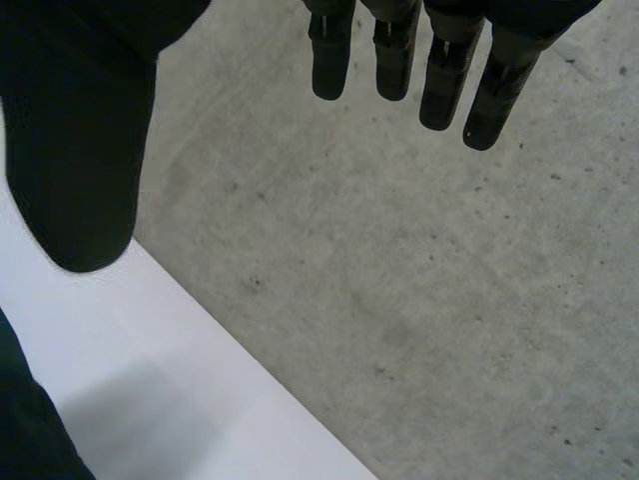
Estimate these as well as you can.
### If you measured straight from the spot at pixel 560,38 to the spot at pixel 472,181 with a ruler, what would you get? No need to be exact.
209 millimeters

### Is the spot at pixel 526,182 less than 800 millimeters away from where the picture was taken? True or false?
True

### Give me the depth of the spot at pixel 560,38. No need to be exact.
492 millimeters

